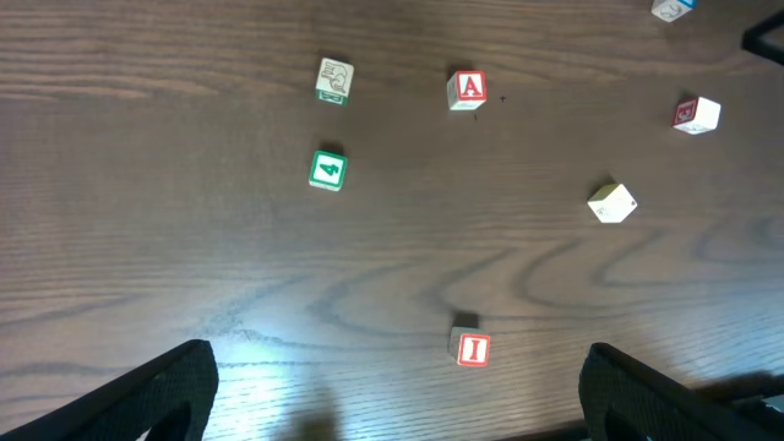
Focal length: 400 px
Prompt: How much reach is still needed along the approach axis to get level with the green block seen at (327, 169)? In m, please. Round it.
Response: That'd be 0.28 m.

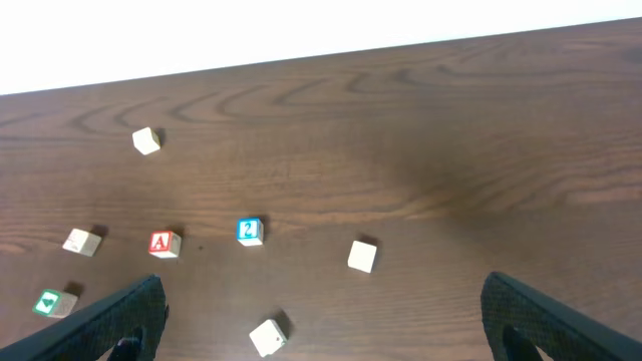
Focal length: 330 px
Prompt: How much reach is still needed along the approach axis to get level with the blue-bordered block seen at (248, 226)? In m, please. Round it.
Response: That'd be 0.31 m.

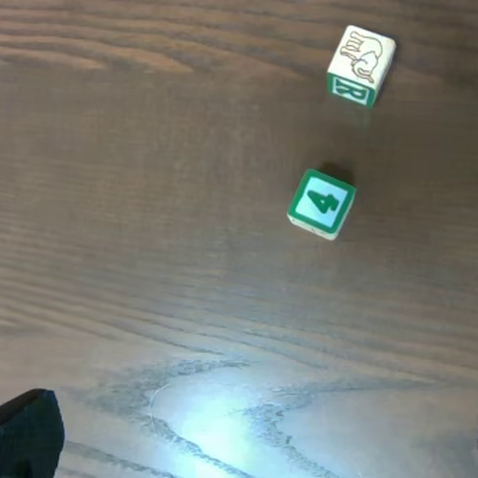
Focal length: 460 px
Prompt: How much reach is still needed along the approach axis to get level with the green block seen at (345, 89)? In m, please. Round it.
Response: That'd be 0.22 m.

